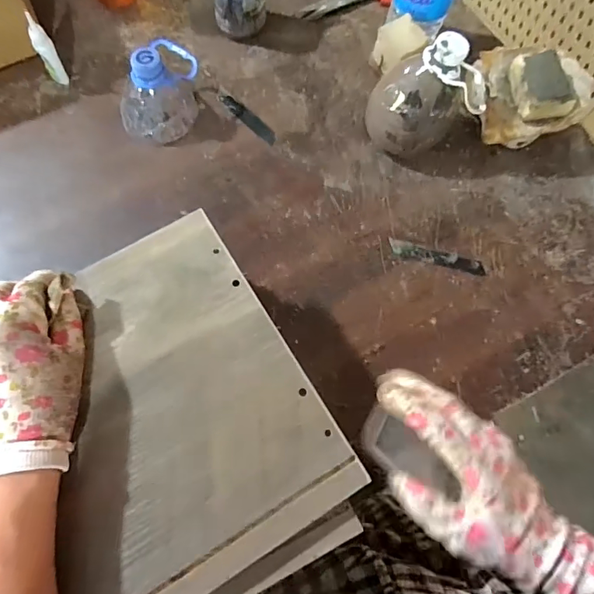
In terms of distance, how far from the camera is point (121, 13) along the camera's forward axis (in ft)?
1.867

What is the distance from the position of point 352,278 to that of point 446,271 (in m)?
0.098

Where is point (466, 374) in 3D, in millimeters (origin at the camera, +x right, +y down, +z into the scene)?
(161, 73, 469)

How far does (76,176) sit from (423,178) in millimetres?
392

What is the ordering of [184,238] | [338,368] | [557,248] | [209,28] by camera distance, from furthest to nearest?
[209,28] → [557,248] → [338,368] → [184,238]

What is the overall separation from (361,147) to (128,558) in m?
0.447

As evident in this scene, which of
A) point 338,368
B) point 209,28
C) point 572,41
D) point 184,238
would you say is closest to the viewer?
point 184,238

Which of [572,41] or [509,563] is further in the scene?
[572,41]

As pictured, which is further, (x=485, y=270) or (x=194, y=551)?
(x=485, y=270)

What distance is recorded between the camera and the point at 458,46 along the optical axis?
1.417 ft

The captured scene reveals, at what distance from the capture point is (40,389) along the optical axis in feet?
0.932

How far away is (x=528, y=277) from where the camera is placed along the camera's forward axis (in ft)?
1.653

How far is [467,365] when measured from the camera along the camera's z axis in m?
0.472

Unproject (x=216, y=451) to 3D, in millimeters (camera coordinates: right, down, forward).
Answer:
(-57, 107, 328)

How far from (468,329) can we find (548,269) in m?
0.112

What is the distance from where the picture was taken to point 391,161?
53.3 centimetres

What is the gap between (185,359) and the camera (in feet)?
1.119

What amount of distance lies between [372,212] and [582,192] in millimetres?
237

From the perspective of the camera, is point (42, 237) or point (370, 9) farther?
point (370, 9)

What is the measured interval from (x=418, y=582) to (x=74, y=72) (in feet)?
2.119

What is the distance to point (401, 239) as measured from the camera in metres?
0.510

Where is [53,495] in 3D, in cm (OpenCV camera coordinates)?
(-15.0, 12.1, 28.5)

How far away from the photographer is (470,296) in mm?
493
